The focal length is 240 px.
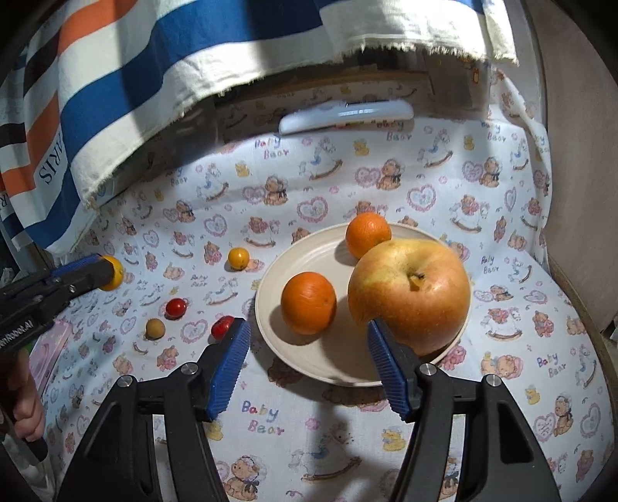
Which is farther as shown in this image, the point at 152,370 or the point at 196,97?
the point at 152,370

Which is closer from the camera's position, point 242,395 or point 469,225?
point 242,395

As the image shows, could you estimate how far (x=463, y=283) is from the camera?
0.389 feet

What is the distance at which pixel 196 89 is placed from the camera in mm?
147

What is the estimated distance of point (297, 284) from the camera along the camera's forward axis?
176 millimetres

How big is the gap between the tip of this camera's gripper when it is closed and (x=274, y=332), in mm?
74

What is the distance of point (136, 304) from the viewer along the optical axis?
0.288m

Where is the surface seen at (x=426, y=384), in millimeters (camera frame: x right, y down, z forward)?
(40, 42, 65)

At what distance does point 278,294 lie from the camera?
230 millimetres

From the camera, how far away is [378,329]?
105 millimetres

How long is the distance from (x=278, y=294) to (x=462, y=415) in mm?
194

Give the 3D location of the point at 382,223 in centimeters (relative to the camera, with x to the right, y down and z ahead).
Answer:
(7.4, -3.8, 23.1)

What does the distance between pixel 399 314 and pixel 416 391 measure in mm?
58

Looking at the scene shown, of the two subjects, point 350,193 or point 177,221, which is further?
point 177,221

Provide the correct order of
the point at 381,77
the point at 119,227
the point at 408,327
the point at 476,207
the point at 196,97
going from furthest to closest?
the point at 119,227 > the point at 381,77 > the point at 476,207 > the point at 196,97 > the point at 408,327

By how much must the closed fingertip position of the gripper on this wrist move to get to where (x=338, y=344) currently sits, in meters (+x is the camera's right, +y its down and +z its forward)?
(0.023, 0.032, 0.054)

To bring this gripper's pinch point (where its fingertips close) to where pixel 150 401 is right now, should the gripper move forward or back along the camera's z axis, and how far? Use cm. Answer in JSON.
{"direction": "back", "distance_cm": 7.3}

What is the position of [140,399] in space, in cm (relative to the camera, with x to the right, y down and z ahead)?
(-5.8, 4.8, 5.5)

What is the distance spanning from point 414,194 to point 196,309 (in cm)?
29.1

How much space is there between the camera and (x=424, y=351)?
124 mm

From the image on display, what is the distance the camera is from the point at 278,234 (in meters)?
0.297

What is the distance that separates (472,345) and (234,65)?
328 mm

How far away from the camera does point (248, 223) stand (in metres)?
0.291

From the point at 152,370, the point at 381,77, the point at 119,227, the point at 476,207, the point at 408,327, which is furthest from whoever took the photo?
the point at 119,227

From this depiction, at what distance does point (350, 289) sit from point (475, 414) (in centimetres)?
11.0

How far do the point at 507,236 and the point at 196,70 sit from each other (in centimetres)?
39.9

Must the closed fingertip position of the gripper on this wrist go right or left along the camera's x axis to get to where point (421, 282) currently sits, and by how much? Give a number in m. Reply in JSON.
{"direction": "right", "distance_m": 0.061}
